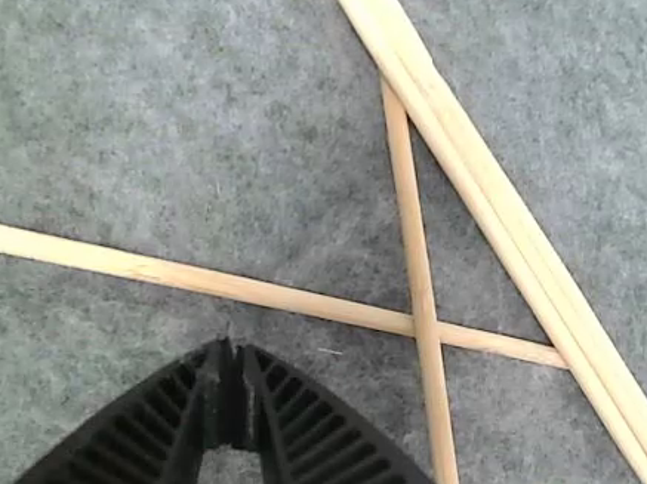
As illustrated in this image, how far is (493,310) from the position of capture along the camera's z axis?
0.190 meters

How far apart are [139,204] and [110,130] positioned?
1.8 centimetres

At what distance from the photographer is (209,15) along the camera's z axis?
0.168 metres

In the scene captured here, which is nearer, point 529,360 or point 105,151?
point 105,151

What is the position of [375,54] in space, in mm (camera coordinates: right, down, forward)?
(14, -51, 182)

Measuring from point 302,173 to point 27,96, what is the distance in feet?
0.220

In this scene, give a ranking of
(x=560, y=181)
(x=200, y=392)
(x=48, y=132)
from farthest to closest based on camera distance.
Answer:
(x=560, y=181) > (x=48, y=132) > (x=200, y=392)

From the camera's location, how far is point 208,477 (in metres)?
0.145

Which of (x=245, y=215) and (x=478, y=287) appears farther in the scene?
(x=478, y=287)

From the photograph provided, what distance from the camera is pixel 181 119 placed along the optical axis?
15.9cm

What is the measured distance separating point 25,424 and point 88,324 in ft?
0.076

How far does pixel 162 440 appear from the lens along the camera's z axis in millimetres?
107

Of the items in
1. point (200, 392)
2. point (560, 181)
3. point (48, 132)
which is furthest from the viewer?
point (560, 181)

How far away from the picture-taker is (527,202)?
0.202m

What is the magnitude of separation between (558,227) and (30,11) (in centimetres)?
15.6

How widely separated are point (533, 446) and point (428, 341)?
0.149 ft

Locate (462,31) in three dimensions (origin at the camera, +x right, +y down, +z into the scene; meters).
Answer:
(0.041, -0.063, 0.203)

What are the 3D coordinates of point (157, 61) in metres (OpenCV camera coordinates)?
(-0.040, -0.043, 0.159)

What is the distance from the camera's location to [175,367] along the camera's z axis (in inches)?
4.73

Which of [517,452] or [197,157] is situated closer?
[197,157]

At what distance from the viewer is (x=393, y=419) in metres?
0.169

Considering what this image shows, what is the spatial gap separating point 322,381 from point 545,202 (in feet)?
0.302

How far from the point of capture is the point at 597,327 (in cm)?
19.8
